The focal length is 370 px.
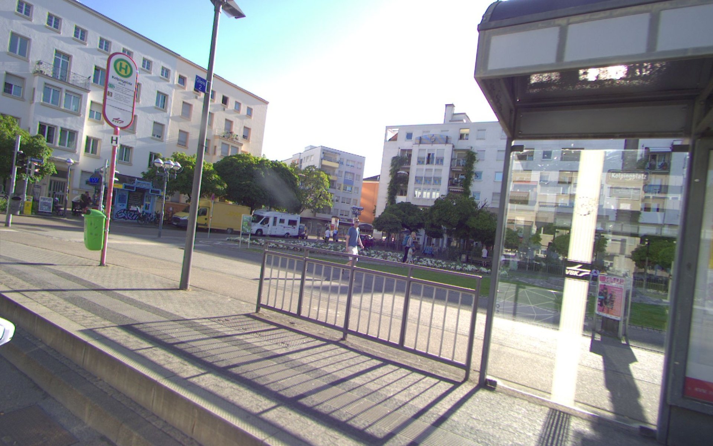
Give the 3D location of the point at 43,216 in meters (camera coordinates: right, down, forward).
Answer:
(-20.34, -1.05, 23.70)

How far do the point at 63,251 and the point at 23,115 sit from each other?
30.9 meters

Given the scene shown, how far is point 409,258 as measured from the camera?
17571 mm

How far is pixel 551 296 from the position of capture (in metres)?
13.1

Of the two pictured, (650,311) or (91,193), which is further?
(91,193)

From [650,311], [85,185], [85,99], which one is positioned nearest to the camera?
[650,311]

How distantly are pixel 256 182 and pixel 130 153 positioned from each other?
43.9 feet

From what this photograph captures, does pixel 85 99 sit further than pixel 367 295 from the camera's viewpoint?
Yes

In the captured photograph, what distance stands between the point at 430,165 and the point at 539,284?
39692 millimetres

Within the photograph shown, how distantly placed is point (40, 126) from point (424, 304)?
3766cm

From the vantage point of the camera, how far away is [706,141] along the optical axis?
2.79 metres

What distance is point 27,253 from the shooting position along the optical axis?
8.17 m

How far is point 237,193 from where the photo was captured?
36721mm

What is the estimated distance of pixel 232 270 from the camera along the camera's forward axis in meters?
10.3

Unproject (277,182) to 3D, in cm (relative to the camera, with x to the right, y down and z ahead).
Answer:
(-872, -528, 3990)

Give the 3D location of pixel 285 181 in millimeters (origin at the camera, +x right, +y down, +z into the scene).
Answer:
(-8146, -5582, 41139)

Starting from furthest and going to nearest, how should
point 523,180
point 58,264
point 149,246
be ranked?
point 523,180, point 149,246, point 58,264

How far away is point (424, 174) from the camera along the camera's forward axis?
5470cm

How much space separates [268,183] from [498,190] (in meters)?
30.6

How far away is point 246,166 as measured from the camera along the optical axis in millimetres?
38475

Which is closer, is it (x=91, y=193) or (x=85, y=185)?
(x=85, y=185)

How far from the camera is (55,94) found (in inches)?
1256

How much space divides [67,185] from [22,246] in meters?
30.3
